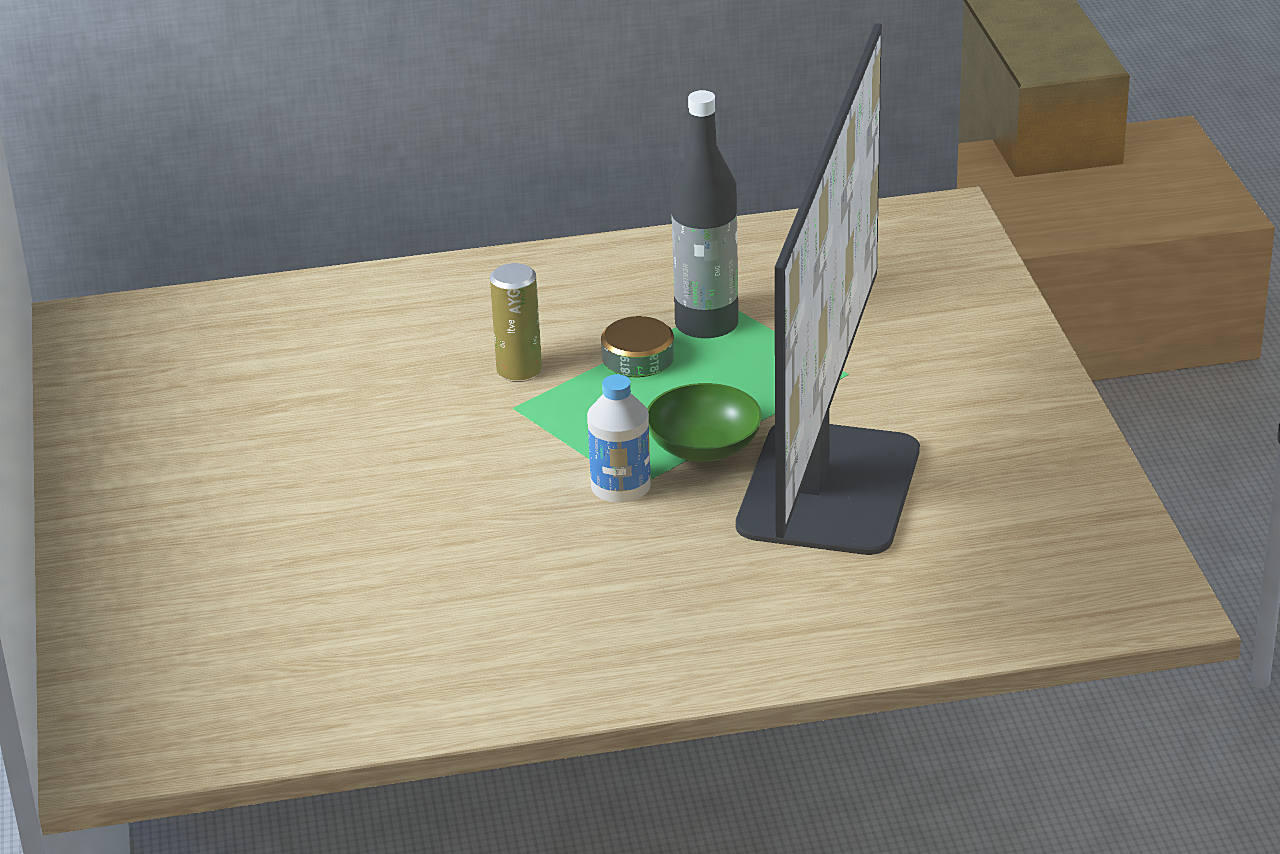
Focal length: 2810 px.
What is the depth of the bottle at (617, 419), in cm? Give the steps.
Real span ≈ 14.3 cm
Edge pixels: (616, 375), (621, 501)
Span in the image = √((621 - 616)² + (501 - 375)²) = 126 px
Distance from the camera = focal length · real span / span in the image = 2810 · 14.3 / 126 = 318.9 cm
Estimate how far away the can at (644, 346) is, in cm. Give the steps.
Real span ≈ 8.3 cm
Edge pixels: (601, 346), (673, 346)
Span in the image = 673 - 601 = 72 px
Distance from the camera = focal length · real span / span in the image = 2810 · 8.3 / 72 = 323.9 cm
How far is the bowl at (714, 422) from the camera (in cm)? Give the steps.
Real span ≈ 12.4 cm
Edge pixels: (649, 422), (760, 422)
Span in the image = 760 - 649 = 111 px
Distance from the camera = focal length · real span / span in the image = 2810 · 12.4 / 111 = 313.9 cm
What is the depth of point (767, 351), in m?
3.290
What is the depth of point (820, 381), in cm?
289.5
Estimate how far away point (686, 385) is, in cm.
316.6
